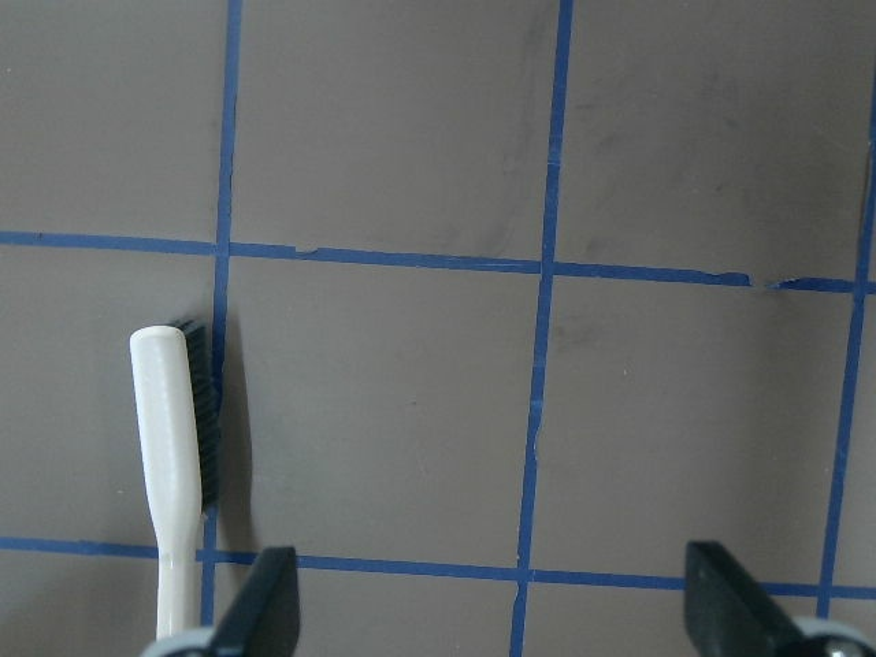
Tell me how much farther the gripper must advance to line up with the white brush handle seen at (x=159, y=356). Give it in metres. -> around 0.272 metres
Check whether the white brush handle lies right of the TCP. -> no
